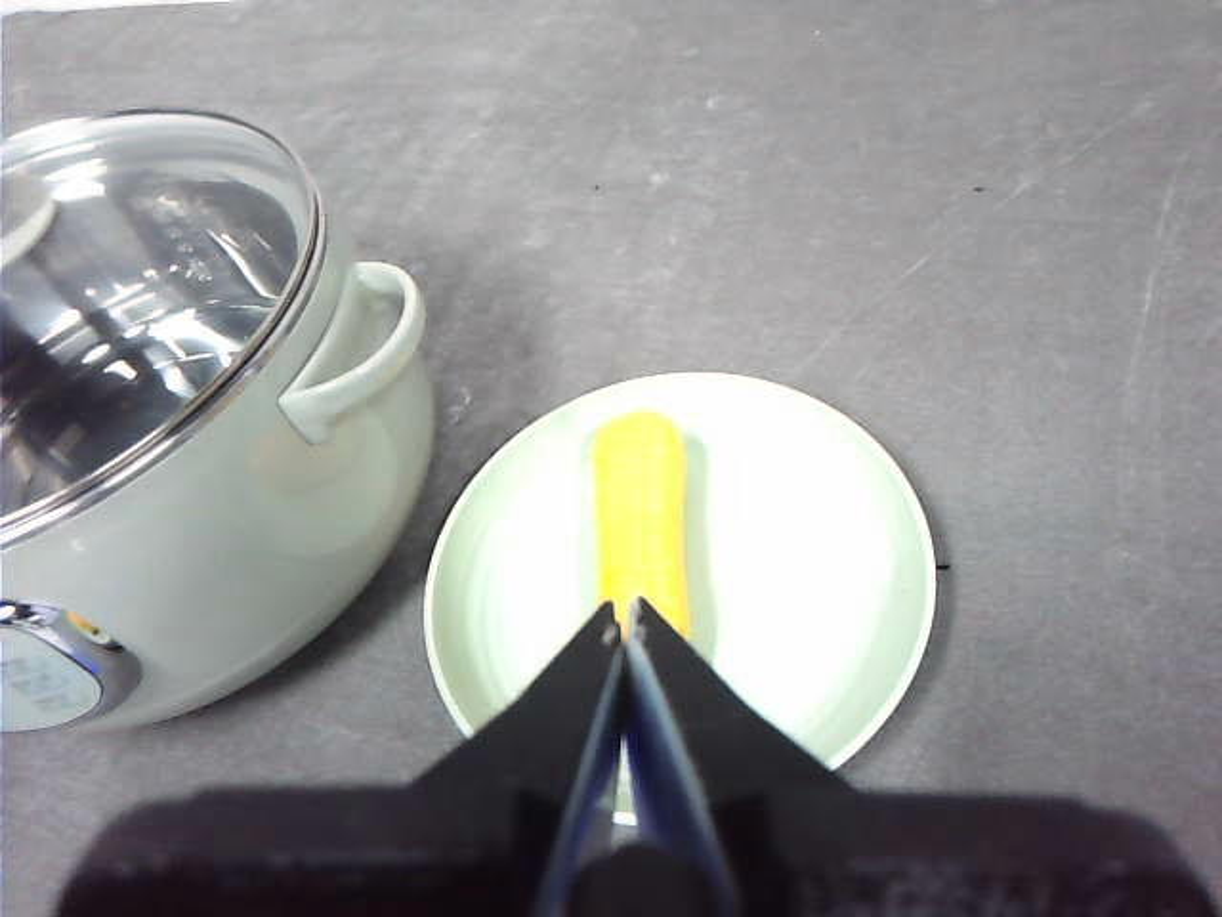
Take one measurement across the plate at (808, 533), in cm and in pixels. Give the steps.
Real size: about 19.9 cm
Edges: (440, 539), (934, 585)
Apparent size = sqrt((934 - 440)^2 + (585 - 539)^2) = 496 px
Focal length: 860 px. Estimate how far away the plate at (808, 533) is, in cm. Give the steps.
Distance = focal length * real size / apparent size = 860 * 19.9 / 496 = 34.5 cm
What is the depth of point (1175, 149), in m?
0.472
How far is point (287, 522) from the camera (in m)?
0.313
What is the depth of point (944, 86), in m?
0.546
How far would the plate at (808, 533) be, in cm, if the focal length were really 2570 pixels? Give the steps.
Distance = focal length * real size / apparent size = 2570 * 19.9 / 496 = 103.1 cm
